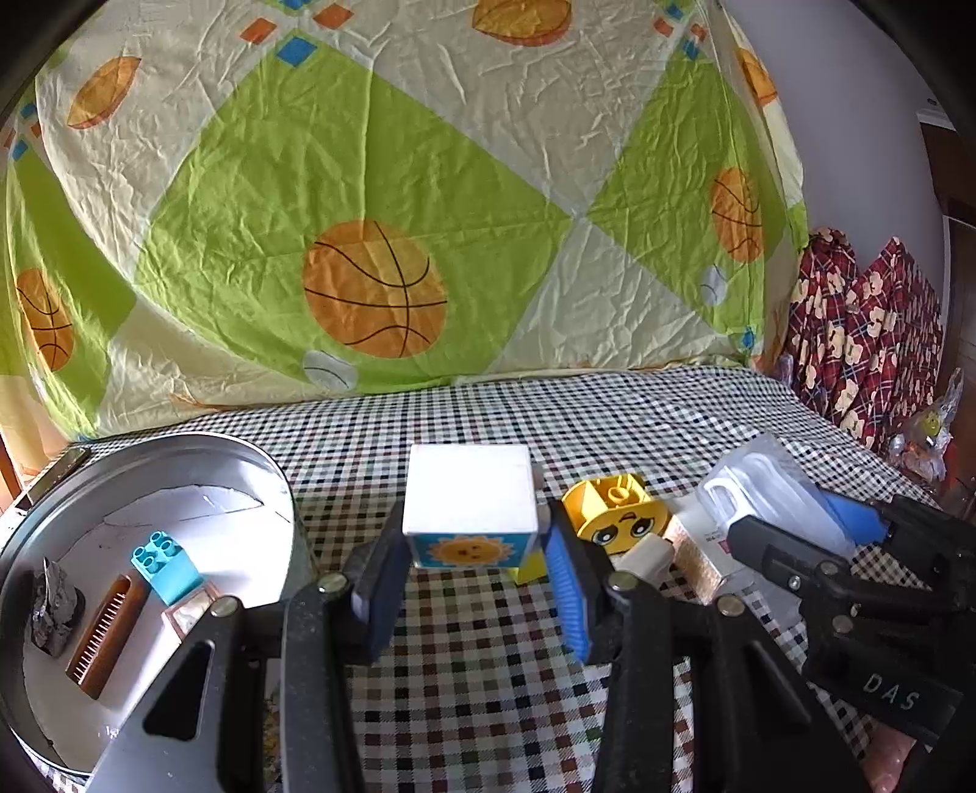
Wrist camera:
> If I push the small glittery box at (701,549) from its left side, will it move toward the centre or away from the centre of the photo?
Away from the centre.
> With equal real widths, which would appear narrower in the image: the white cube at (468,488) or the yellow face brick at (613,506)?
The yellow face brick.
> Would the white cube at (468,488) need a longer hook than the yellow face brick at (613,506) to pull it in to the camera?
No.
